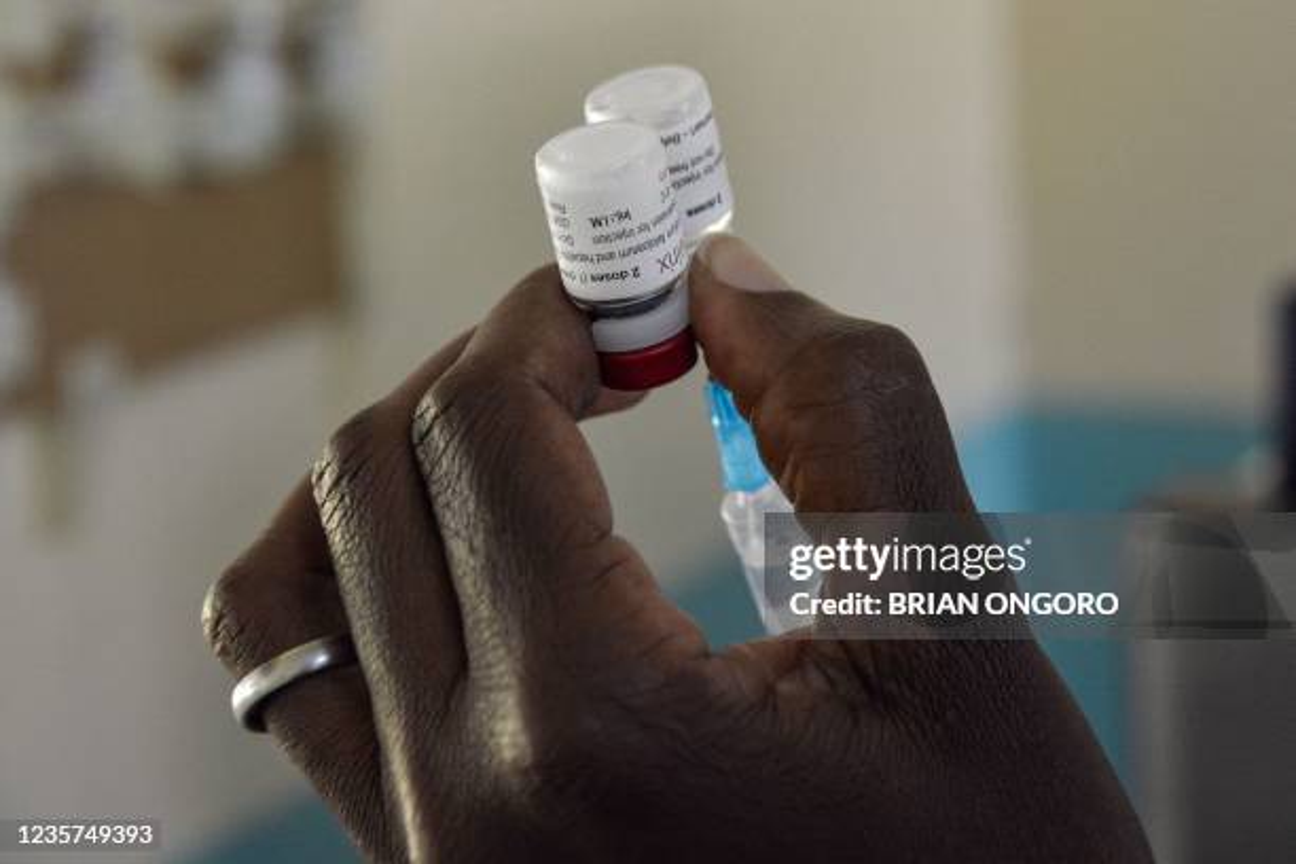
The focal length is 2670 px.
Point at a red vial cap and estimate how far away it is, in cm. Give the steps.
Position in the image: (649, 363)
Edges: (602, 378), (695, 350)
Apparent span = √((695 − 602)² + (378 − 350)²) = 97 px
Actual span ≈ 1.3 cm
Distance = focal length × actual span / apparent span = 2670 × 1.3 / 97 = 35.8 cm
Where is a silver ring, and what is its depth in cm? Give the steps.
Position in the image: (286, 676)
Edges: (234, 710), (348, 636)
Apparent span = √((348 − 234)² + (710 − 636)²) = 136 px
Actual span ≈ 1.8 cm
Distance = focal length × actual span / apparent span = 2670 × 1.8 / 136 = 35.3 cm
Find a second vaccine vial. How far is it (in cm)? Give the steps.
Position in the image: (621, 248)
Edges: (589, 126), (655, 386)
Apparent span = √((655 − 589)² + (386 − 126)²) = 268 px
Actual span ≈ 3.6 cm
Distance = focal length × actual span / apparent span = 2670 × 3.6 / 268 = 35.9 cm
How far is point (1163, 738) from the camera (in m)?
0.411
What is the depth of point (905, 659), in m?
0.323
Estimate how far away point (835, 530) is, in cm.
32.4
